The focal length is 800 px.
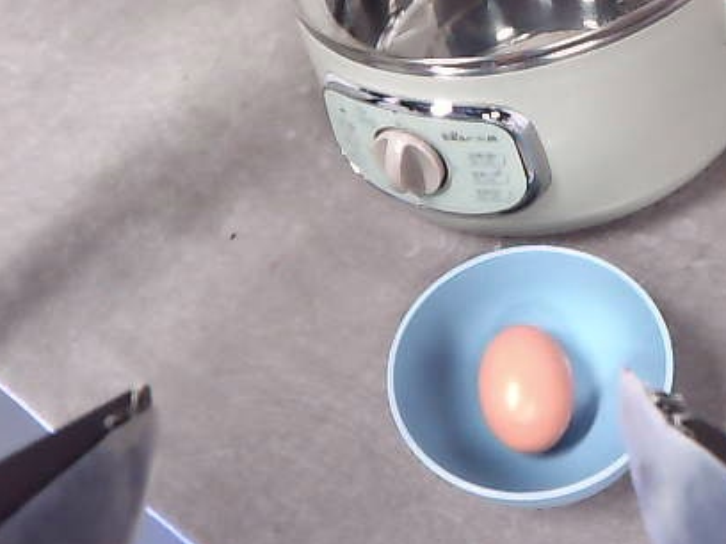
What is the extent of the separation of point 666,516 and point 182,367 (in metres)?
0.38

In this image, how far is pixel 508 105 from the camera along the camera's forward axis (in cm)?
34.6

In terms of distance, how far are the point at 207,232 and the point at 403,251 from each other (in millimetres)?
138

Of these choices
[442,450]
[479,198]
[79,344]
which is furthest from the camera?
[79,344]

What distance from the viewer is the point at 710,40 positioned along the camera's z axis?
34.1 cm

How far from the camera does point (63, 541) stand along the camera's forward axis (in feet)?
0.33

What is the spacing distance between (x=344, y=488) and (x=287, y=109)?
0.942 feet

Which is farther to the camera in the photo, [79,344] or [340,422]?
[79,344]

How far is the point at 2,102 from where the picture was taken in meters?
0.69

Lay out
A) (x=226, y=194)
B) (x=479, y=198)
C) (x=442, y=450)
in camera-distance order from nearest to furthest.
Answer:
(x=442, y=450) < (x=479, y=198) < (x=226, y=194)

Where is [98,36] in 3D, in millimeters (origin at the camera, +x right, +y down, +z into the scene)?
(-229, -205, 703)

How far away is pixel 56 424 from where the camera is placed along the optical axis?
1.549 feet

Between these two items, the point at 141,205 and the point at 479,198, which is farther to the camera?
the point at 141,205

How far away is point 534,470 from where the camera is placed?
1.160ft

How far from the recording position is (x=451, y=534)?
14.37 inches

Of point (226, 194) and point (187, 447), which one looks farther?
point (226, 194)

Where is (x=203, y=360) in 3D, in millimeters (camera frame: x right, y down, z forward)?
(-91, 51, 466)

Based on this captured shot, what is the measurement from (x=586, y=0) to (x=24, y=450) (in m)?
0.46

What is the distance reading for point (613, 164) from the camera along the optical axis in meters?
0.37

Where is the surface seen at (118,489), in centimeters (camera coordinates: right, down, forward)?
(-3.5, 3.1, 11.6)

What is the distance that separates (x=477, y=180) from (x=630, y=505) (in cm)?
16.1

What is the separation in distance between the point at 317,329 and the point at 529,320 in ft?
0.41

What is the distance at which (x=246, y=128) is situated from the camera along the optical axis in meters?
0.57
